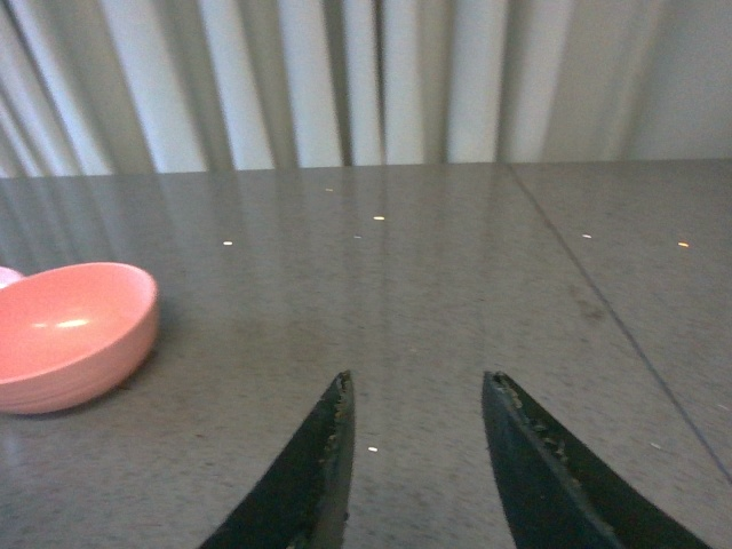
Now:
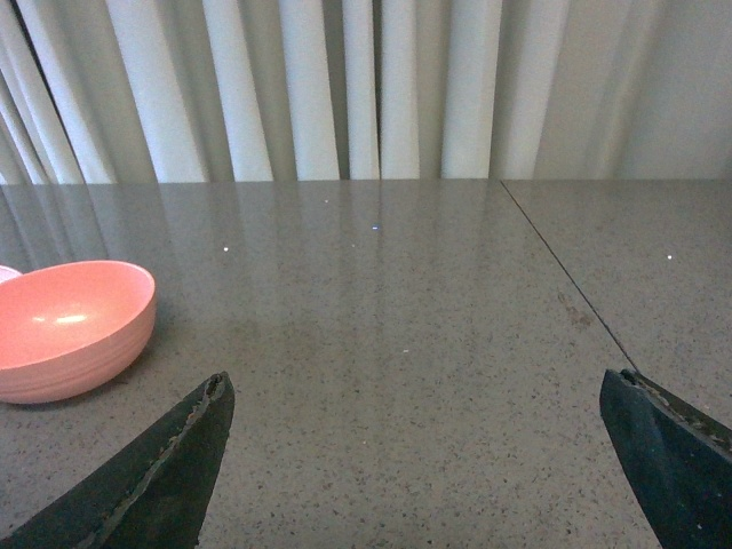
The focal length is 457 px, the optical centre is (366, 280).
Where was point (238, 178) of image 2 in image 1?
[239, 167]
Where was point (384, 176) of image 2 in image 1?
[388, 162]
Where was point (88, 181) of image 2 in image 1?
[87, 172]
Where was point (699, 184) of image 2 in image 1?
[713, 165]
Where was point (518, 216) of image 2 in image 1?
[526, 203]
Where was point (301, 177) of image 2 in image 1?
[303, 165]
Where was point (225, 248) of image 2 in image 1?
[227, 242]
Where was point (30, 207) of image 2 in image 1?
[29, 202]
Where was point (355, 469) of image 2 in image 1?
[364, 478]
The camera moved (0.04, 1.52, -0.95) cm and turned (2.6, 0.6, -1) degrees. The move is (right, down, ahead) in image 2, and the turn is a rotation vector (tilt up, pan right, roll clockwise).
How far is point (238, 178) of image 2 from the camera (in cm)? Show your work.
Match in image 1: (239, 167)
Lens distortion: small
Without the rotation = (239, 167) rotated by (-2.6, -0.6, 1) degrees = (237, 186)
Disparity in y = 186 − 178 = 8 px, too small to triangulate
Depth by eye ≈ 71.7 cm
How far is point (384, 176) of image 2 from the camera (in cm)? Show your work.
Match in image 1: (388, 162)
Lens distortion: small
Without the rotation = (388, 162) rotated by (-2.6, -0.6, 1) degrees = (385, 184)
Disparity in y = 184 − 176 = 8 px, too small to triangulate
Depth by eye ≈ 70.8 cm
